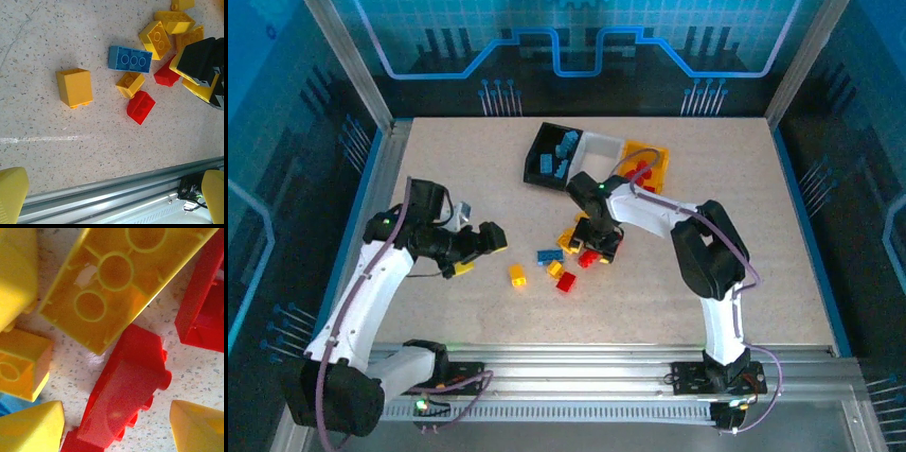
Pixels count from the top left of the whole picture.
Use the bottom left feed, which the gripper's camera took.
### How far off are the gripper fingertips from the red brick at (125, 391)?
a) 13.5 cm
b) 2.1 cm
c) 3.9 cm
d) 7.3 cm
b)

